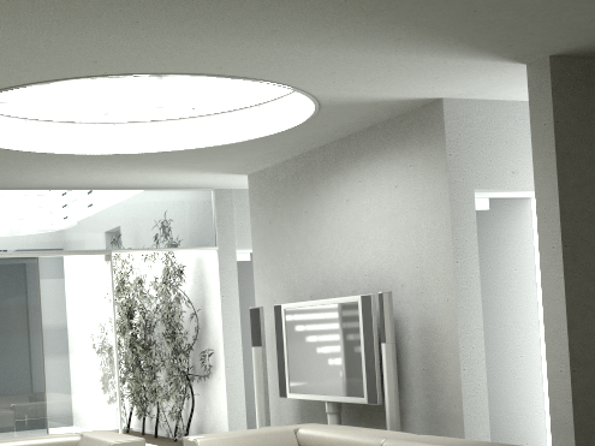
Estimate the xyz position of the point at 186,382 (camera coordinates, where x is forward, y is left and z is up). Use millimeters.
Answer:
(10886, 1142, -1651)

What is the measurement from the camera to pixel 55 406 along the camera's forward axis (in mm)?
9611

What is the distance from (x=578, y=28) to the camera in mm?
5633

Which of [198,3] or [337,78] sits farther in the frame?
[337,78]

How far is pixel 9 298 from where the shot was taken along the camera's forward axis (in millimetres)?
9545

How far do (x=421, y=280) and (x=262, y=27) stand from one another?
2718 mm

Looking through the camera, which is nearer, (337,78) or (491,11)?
(491,11)

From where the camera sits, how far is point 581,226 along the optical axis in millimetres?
6135

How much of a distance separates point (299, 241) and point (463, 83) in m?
2.64

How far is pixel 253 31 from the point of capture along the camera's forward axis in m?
5.24

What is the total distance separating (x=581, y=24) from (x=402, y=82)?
129 cm

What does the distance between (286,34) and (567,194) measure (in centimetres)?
192

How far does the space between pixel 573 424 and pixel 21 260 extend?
218 inches

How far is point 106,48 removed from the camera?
5336 mm

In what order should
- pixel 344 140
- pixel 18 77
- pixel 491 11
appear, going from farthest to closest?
pixel 344 140 > pixel 18 77 > pixel 491 11

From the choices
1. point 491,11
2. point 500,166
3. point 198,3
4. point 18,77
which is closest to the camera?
point 198,3

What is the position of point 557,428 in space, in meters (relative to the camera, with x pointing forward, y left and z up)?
(6.08, -1.48, -1.17)

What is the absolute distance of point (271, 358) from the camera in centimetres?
948

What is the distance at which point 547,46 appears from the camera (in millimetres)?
5952

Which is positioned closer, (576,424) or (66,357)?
(576,424)

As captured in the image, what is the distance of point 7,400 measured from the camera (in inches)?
371

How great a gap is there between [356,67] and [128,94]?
2.08 m

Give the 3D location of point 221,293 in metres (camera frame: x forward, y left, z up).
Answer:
(10.53, 0.75, -0.70)
